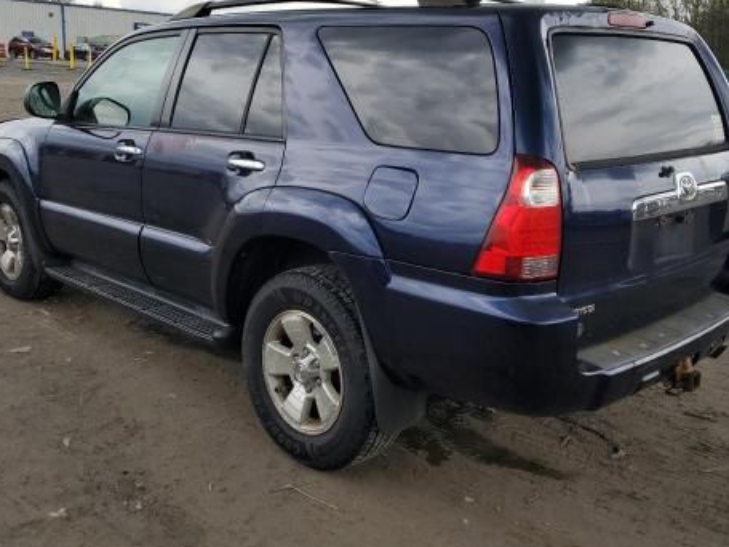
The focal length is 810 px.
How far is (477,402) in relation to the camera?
2835 millimetres

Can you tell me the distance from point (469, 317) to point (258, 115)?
1430 mm

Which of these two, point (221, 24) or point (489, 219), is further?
point (221, 24)

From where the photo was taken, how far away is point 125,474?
3.34 metres

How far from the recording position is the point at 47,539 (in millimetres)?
2906

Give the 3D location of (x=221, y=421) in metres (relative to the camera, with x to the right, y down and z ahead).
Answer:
(-0.67, 0.69, 3.81)

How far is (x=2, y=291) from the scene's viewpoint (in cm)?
549

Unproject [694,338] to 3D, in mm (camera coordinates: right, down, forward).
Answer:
(1291, 252, 3152)

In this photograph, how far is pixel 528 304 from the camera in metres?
2.64

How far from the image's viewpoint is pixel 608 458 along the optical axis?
11.7 ft

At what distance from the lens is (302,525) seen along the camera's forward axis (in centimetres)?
304

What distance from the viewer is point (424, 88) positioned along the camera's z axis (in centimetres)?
292

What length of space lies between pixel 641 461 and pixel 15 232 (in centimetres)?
400

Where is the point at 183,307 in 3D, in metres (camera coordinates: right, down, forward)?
(-0.89, 0.17, 3.99)

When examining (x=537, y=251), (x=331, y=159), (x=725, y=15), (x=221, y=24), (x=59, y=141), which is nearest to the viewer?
(x=537, y=251)

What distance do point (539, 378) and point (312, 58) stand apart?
1.62 m

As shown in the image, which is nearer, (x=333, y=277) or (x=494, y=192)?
(x=494, y=192)

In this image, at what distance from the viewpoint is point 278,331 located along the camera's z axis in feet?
11.3

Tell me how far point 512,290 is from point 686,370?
1.03m

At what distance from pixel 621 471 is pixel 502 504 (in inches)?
23.8

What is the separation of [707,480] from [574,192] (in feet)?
5.01

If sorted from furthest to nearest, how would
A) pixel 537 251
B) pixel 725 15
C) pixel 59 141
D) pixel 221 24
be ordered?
pixel 725 15, pixel 59 141, pixel 221 24, pixel 537 251

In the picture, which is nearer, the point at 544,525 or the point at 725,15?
the point at 544,525
